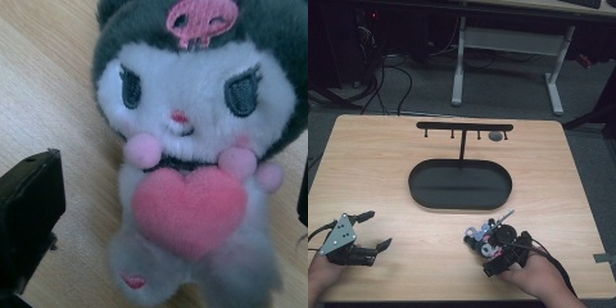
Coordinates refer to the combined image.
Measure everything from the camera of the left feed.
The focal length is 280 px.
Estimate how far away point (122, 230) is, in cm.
8.3
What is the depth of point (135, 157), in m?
0.077
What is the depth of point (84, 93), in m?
0.119
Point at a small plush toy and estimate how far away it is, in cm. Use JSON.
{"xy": [200, 129], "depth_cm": 7.4}
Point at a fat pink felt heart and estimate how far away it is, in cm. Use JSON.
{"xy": [190, 209], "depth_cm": 7.1}
